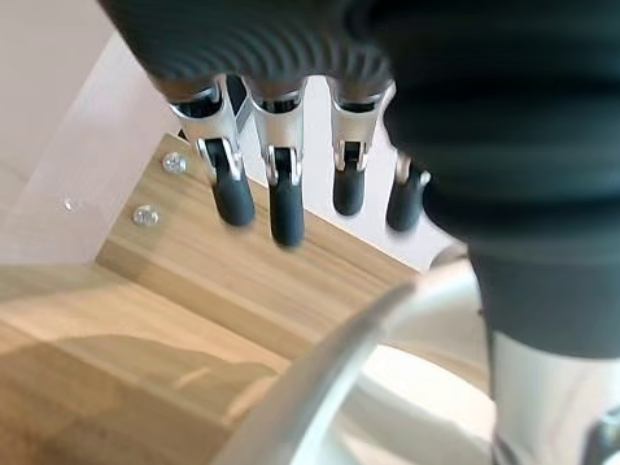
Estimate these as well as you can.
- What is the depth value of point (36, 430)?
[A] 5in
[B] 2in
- [B]
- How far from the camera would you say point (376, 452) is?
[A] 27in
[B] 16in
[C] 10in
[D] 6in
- [D]
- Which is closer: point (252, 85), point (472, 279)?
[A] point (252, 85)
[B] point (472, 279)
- [A]
